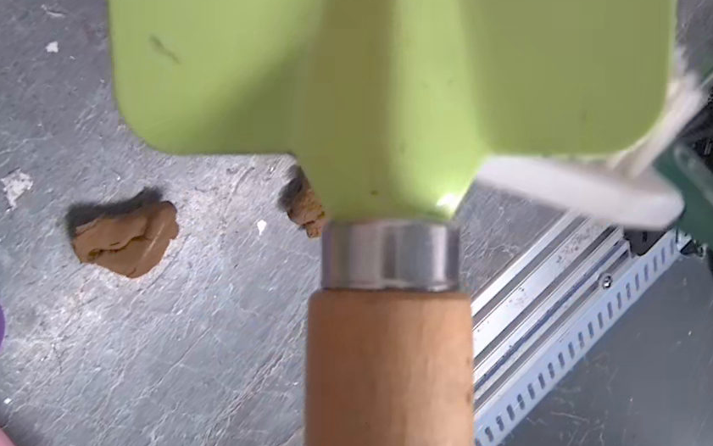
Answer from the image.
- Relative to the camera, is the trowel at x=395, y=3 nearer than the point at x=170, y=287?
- Yes
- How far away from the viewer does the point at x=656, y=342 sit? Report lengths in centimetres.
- 47.9 cm
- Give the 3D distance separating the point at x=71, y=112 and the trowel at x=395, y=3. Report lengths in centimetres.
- 17.1 cm
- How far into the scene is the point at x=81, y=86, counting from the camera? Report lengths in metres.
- 0.199 m
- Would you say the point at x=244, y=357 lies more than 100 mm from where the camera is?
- Yes
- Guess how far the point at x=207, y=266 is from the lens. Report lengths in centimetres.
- 24.2 cm
